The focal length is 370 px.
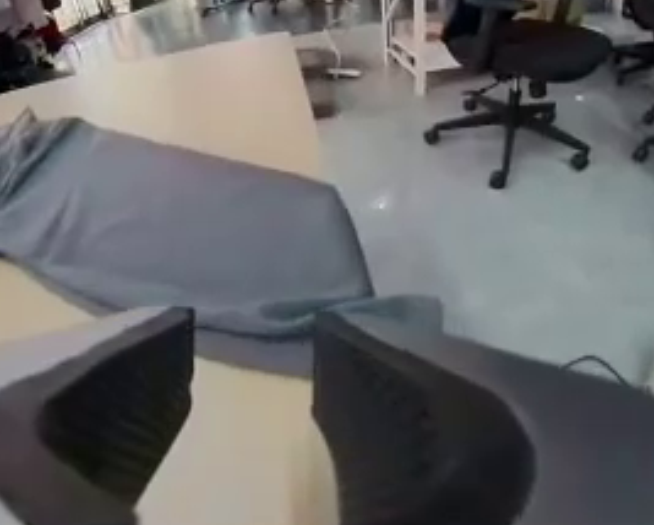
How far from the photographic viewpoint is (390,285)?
1.132 m

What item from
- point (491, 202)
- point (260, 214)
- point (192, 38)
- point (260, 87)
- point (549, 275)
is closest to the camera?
point (260, 214)

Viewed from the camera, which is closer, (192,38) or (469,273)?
(469,273)

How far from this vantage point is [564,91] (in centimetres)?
176.4

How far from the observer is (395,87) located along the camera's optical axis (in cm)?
195.6

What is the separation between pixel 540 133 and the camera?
1.432 metres

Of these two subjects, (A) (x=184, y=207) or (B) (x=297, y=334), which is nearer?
(B) (x=297, y=334)

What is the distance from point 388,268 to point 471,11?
942mm

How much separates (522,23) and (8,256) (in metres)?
1.702

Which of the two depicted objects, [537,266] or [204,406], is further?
[537,266]

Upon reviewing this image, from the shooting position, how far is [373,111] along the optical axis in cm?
178.7

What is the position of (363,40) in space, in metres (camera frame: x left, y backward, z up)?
(-0.301, -2.167, 1.439)

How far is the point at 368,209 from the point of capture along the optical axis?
1.341 metres

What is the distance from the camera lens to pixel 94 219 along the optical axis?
24.9 centimetres

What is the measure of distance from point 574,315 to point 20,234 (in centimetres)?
120.7

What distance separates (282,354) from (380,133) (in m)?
1.624

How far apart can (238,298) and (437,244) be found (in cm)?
109.4

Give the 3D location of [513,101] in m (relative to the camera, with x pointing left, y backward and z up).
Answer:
(-0.791, -1.377, 0.598)

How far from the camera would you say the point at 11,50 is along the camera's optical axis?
1.915m

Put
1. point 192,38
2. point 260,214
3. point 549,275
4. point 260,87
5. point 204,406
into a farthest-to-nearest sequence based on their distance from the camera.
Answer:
point 192,38
point 549,275
point 260,87
point 260,214
point 204,406

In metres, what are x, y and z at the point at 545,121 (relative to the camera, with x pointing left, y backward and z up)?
(-1.036, -1.555, 0.573)

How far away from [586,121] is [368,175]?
1132 mm

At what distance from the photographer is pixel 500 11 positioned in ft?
3.203
